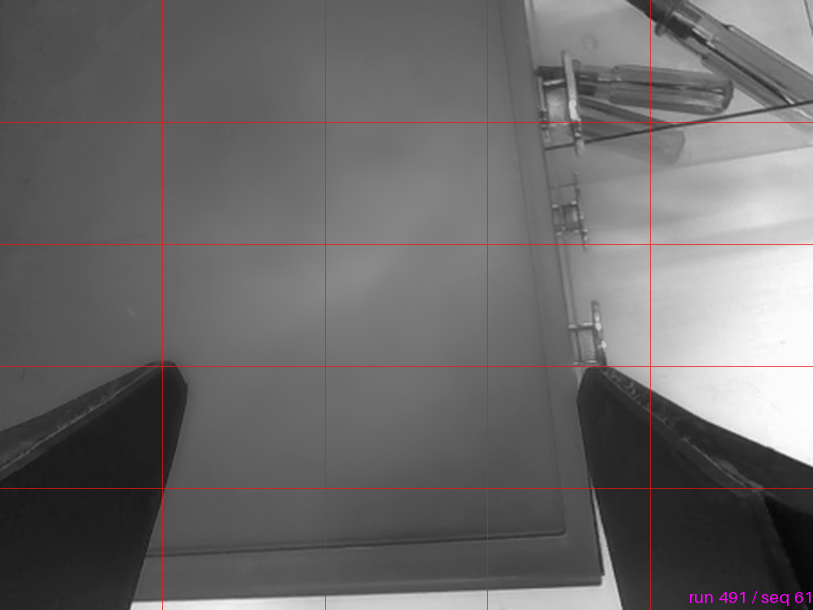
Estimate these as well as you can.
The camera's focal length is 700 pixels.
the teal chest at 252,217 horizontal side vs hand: Left
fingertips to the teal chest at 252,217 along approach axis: 102 mm
